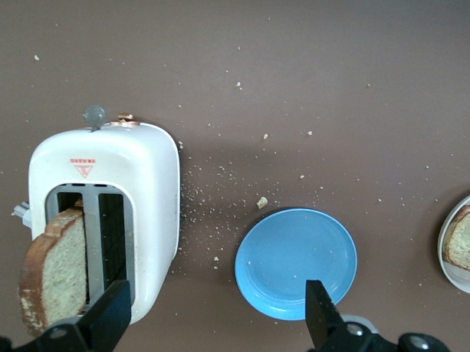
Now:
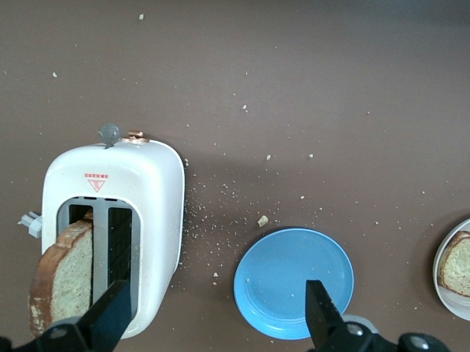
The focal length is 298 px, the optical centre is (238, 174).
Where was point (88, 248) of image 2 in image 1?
[80, 237]
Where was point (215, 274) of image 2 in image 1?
[216, 258]
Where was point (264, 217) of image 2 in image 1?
[263, 198]
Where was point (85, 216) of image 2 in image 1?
[76, 204]
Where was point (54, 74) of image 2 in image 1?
[36, 57]
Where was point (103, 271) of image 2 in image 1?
[97, 259]
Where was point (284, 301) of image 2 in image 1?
[287, 282]
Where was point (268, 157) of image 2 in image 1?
[265, 136]
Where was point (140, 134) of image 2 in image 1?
[130, 117]
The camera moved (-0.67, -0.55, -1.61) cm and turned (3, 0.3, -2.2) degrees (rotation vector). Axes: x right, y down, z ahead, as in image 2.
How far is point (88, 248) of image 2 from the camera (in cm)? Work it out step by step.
Match in image 1: (80, 237)
Lens distortion: small
Without the rotation = (80, 237) rotated by (-3, -0.3, 2.2) degrees = (73, 247)
Disparity in x = 73 - 88 = -15 px
Pixels from centre = 73 - 238 = -165 px
Depth = (focal length * move right - pixels from centre * move ahead) / disparity = (298 * (-0.67) - (-165) * (-1.61)) / (-15) = (-199.66 - 265.65) / (-15) = -465.31 / (-15) = 31.0 cm
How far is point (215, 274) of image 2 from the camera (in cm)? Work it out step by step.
Match in image 1: (216, 258)
Lens distortion: small
Without the rotation = (216, 258) rotated by (-3, -0.3, 2.2) degrees = (210, 274)
Disparity in x = 210 - 215 = -5 px, too small to triangulate
Estimated depth ~ 50.3 cm
